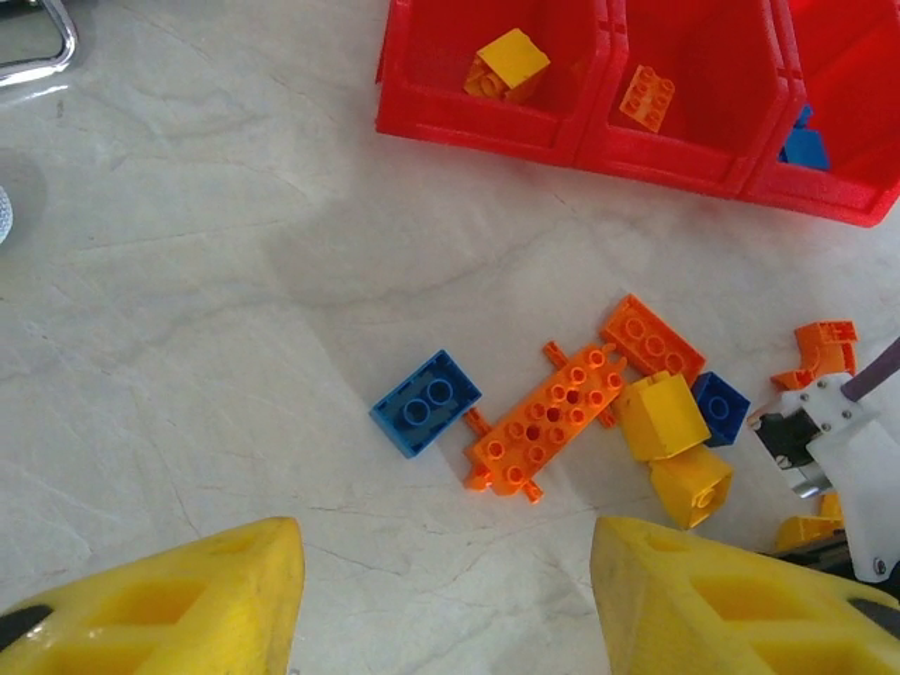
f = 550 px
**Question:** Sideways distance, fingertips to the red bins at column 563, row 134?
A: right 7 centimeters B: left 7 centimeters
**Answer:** A

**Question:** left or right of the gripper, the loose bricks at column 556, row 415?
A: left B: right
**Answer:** B

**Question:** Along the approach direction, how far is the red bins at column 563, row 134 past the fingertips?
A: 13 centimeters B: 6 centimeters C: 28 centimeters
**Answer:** C

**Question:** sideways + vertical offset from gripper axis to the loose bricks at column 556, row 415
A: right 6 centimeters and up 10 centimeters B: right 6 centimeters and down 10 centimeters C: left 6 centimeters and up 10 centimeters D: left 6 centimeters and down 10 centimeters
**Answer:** B

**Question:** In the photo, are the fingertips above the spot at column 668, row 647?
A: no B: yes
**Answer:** B

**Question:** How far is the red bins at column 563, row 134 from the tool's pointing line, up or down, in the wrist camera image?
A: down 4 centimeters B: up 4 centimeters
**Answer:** B

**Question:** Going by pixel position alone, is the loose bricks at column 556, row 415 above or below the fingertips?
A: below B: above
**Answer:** B

